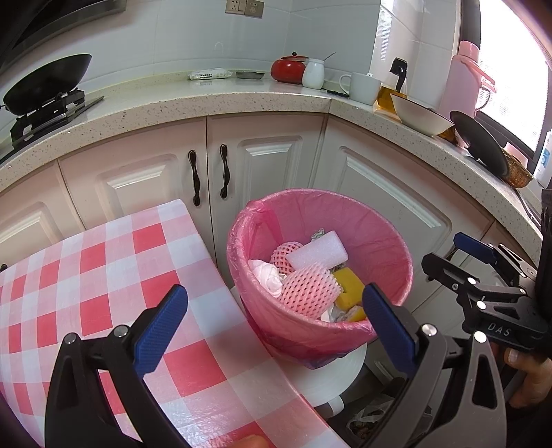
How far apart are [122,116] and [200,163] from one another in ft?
0.610

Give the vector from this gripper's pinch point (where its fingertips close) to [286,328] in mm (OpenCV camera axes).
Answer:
(12, 66, 63)

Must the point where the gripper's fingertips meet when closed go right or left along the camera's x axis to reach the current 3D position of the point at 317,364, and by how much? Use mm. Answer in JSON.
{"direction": "right", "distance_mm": 54}

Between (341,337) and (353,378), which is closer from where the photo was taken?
(341,337)

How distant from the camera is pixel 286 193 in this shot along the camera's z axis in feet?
1.054

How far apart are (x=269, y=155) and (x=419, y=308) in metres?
0.508

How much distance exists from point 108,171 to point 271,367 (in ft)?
1.288

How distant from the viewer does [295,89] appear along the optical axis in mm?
452

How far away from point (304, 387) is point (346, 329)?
8.51 inches

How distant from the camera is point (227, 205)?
494mm

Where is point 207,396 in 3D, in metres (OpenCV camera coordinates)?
(-0.071, 0.177, 0.160)

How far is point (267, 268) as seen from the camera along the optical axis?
0.275 m

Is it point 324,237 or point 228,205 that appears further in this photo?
point 228,205

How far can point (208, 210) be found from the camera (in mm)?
470

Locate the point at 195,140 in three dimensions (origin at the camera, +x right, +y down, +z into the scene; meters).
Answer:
(-0.147, -0.159, 0.349)

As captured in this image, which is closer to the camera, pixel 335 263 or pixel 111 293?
pixel 111 293

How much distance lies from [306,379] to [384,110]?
26.63 inches

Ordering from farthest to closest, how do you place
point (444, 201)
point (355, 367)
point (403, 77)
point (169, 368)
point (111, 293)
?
1. point (403, 77)
2. point (355, 367)
3. point (444, 201)
4. point (111, 293)
5. point (169, 368)

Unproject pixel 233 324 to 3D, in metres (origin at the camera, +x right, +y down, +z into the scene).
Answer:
(-0.050, 0.116, 0.231)

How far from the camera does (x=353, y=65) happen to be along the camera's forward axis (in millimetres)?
535

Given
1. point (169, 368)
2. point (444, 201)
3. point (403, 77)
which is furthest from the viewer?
point (403, 77)

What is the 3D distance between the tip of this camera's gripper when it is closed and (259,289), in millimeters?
68

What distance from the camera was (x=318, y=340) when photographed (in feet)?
0.627

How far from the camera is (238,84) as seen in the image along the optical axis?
43.1cm

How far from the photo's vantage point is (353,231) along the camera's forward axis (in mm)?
352

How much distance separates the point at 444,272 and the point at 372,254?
208 mm

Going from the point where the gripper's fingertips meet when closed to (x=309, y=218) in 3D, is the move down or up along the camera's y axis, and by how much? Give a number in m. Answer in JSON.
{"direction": "up", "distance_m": 0.049}
